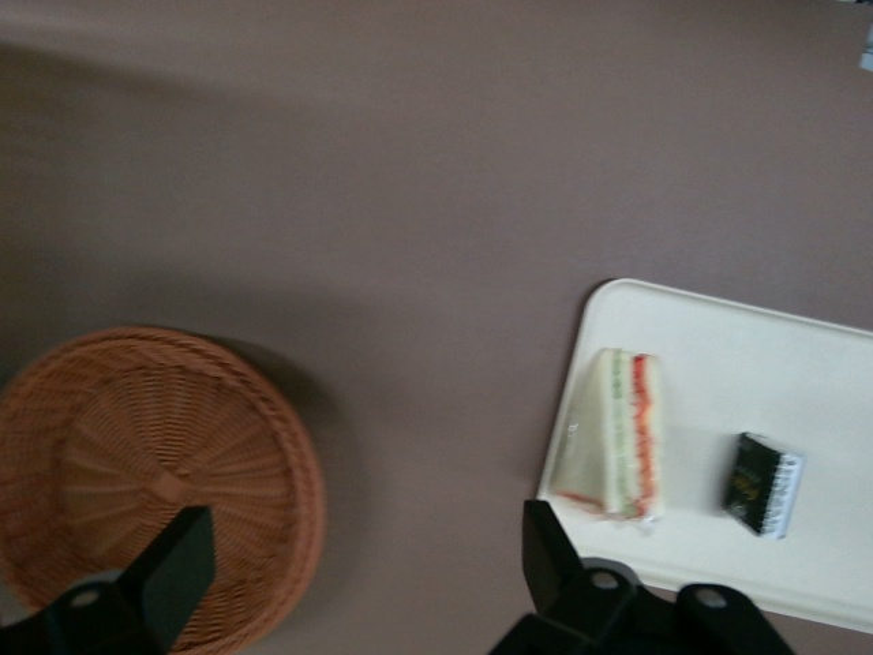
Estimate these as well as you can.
[request] I'm wondering whether the small black packet near [761, 482] is less wide than 1 inch. (yes/no)
[reply] No.
[request] Does the sandwich near [622, 434] measure wider than 7 inches across? (yes/no)
[reply] No.
[request] how big is the sandwich near [622, 434] lengthwise
In inches, please. Roughly is fine. Write numbers in words.
[reply] Six inches.
[request] Can you tell how far the sandwich near [622, 434] is from the camera, in inches? Roughly is fine. Write numbers in words.
[reply] Eighteen inches.
